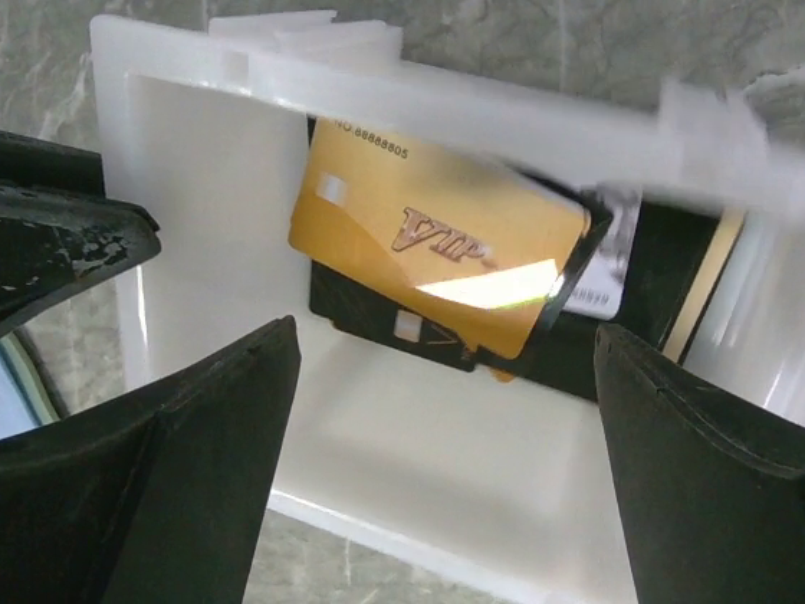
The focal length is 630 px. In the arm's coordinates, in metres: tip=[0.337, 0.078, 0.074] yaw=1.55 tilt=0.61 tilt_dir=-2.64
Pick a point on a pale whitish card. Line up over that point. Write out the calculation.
Pale whitish card: pixel (597, 294)
Spot straight below the gripper: (492, 275)
Offset right in the picture ≈ 0.029 m
Offset up in the picture ≈ -0.005 m
Picture right, in the arm's axes = (cos(yaw), sin(yaw)) = (cos(1.55), sin(1.55)) = (0.021, 1.000)
Picture up, in the arm's axes = (-sin(yaw), cos(yaw)) = (-1.000, 0.021)
Move = offset right * picture right + offset up * picture up = 0.029 * (0.021, 1.000) + (-0.005) * (-1.000, 0.021) = (0.006, 0.029) m
New position = tip + move = (0.337, 0.078) + (0.006, 0.029) = (0.343, 0.107) m
Length of the move = sqrt(0.006^2 + 0.029^2) = 0.030 m
Lined up before the move (within 0.02 m)? 0.030 >= 0.02, so no
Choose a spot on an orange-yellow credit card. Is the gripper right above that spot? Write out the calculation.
Orange-yellow credit card: pixel (419, 216)
Spot straight below the gripper: (492, 275)
Offset right in the picture ≈ -0.020 m
Offset up in the picture ≈ 0.018 m
Picture right, in the arm's axes = (cos(yaw), sin(yaw)) = (cos(1.55), sin(1.55)) = (0.021, 1.000)
Picture up, in the arm's axes = (-sin(yaw), cos(yaw)) = (-1.000, 0.021)
Move = offset right * picture right + offset up * picture up = -0.020 * (0.021, 1.000) + 0.018 * (-1.000, 0.021) = (-0.018, -0.020) m
New position = tip + move = (0.337, 0.078) + (-0.018, -0.020) = (0.319, 0.058) m
Length of the move = sqrt((-0.018)^2 + (-0.020)^2) = 0.027 m
Lined up (within 0.02 m)? 0.027 >= 0.02, so no
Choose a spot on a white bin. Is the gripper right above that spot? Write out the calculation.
White bin: pixel (444, 463)
Spot straight below the gripper: (492, 275)
Offset right in the picture ≈ -0.010 m
Offset up in the picture ≈ -0.058 m
Picture right, in the arm's axes = (cos(yaw), sin(yaw)) = (cos(1.55), sin(1.55)) = (0.021, 1.000)
Picture up, in the arm's axes = (-sin(yaw), cos(yaw)) = (-1.000, 0.021)
Move = offset right * picture right + offset up * picture up = -0.010 * (0.021, 1.000) + (-0.058) * (-1.000, 0.021) = (0.058, -0.011) m
New position = tip + move = (0.337, 0.078) + (0.058, -0.011) = (0.395, 0.067) m
Length of the move = sqrt(0.058^2 + (-0.011)^2) = 0.059 m
Lined up (within 0.02 m)? 0.059 >= 0.02, so no
